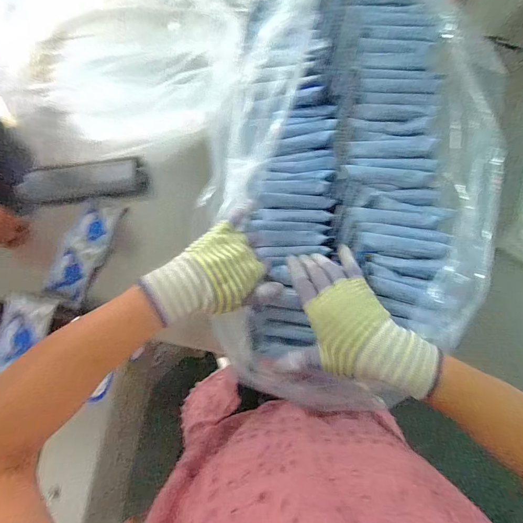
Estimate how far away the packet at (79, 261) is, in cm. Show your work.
Edge pixels: (106, 204), (60, 302)
True size ≈ 22.7 cm
Apparent size = √((106 − 60)² + (302 − 204)²) = 108 px
Focal length ≈ 310 px
Distance from the camera = focal length × true size / apparent size = 310 × 22.7 / 108 = 65.2 cm
